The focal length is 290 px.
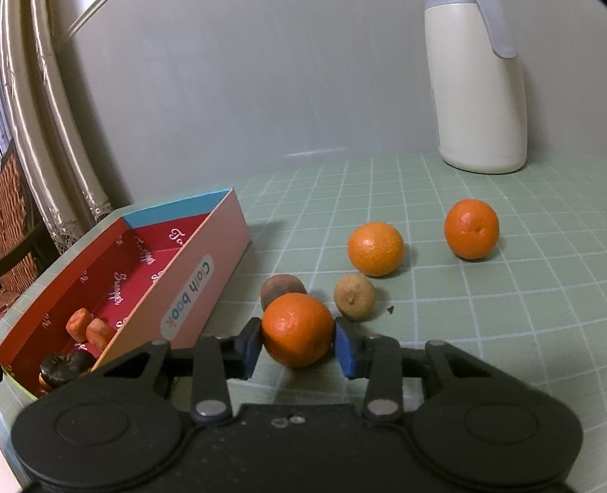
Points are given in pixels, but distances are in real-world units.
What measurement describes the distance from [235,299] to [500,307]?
0.19 meters

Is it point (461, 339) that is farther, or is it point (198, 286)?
point (198, 286)

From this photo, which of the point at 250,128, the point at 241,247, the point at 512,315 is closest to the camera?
the point at 512,315

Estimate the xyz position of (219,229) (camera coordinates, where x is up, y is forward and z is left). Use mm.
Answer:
(14, 230, 68)

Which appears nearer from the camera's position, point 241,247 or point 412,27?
point 241,247

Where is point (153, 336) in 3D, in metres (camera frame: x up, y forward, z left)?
(-0.051, 0.146, 0.086)

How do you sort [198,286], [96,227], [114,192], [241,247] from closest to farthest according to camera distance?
[198,286] → [241,247] → [96,227] → [114,192]

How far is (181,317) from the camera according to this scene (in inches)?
6.80

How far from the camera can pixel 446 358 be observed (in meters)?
0.08

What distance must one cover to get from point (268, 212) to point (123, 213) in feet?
1.35

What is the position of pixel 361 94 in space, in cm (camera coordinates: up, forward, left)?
(23.5, 40.2, -9.0)

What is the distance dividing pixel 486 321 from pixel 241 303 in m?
0.17

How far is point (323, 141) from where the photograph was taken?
1.518 ft

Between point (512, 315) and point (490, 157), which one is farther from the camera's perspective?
point (490, 157)

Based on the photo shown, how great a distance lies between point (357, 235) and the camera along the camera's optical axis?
0.638 feet

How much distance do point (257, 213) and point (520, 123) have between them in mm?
342

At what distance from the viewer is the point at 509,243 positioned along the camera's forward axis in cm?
19.0

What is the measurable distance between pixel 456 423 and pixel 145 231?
13.87 inches

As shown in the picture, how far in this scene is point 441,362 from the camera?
7.4 centimetres

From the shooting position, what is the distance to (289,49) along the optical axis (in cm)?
38.8

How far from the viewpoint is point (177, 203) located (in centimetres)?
28.7

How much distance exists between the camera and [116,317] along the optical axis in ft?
0.75

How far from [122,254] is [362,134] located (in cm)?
38.8
